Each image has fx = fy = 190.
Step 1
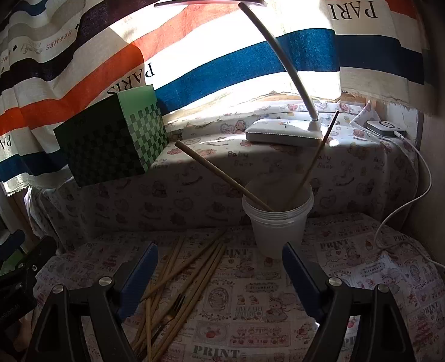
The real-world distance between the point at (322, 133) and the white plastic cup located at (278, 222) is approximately 147 mm.
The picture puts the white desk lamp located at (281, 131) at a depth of 262 mm.
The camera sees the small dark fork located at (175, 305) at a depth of 203 mm.
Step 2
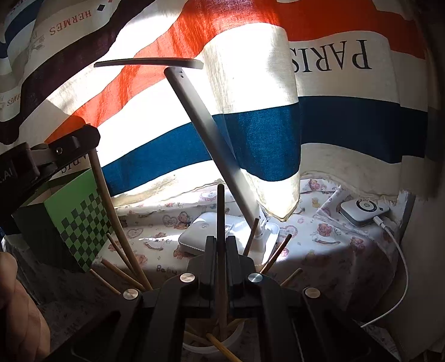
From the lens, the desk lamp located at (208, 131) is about 188 mm away.
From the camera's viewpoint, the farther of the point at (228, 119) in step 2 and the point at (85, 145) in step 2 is the point at (228, 119) in step 2.
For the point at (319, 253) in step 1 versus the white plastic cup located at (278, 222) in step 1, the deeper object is the point at (319, 253) in step 1.
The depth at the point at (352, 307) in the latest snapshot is 234 mm.
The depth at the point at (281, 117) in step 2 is 145 mm.
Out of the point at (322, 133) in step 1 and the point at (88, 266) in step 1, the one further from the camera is the point at (88, 266) in step 1.
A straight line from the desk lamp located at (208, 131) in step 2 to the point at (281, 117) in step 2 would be 77 mm long.
